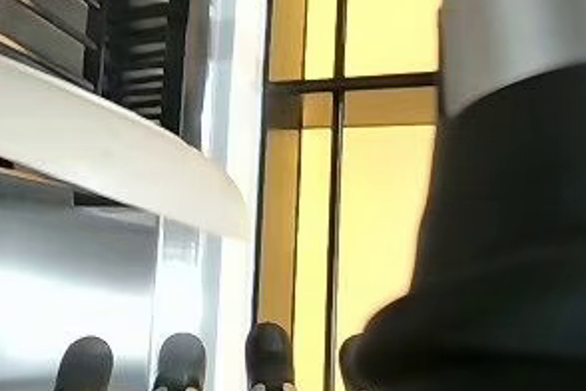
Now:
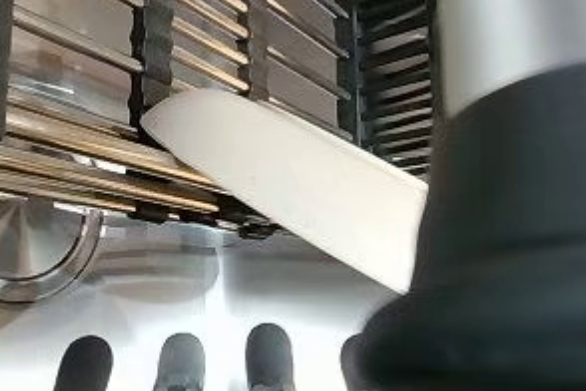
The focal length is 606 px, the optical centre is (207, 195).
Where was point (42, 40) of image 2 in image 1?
out of view
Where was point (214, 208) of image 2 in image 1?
out of view
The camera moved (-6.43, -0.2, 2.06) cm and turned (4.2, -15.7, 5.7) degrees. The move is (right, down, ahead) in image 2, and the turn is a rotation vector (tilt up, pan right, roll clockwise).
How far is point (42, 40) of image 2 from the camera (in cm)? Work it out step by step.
Same point in image 1: out of view, so can't triangulate
Depth by eye ≈ 22.7 cm
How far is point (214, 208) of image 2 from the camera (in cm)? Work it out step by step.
Same point in image 1: out of view, so can't triangulate
Depth by eye ≈ 24.3 cm
